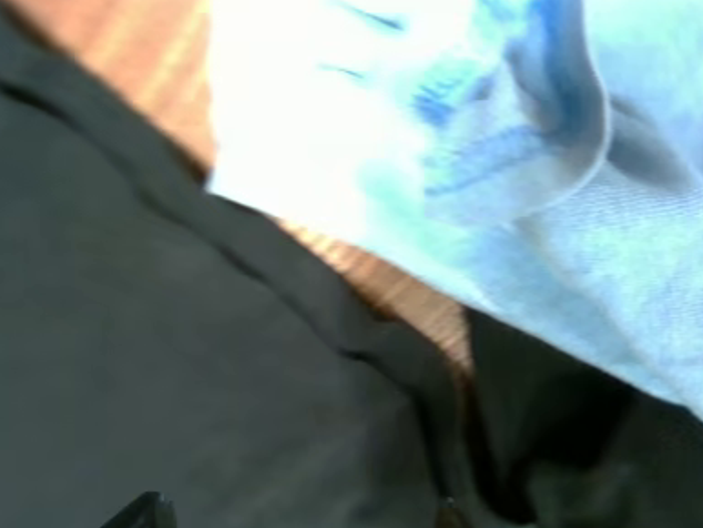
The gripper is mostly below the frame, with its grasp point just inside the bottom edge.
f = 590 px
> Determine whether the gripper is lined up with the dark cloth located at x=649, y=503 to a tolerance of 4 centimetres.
no
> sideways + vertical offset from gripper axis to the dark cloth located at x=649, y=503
8.6 centimetres to the right, 3.3 centimetres down
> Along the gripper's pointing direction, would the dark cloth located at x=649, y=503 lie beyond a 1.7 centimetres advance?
yes
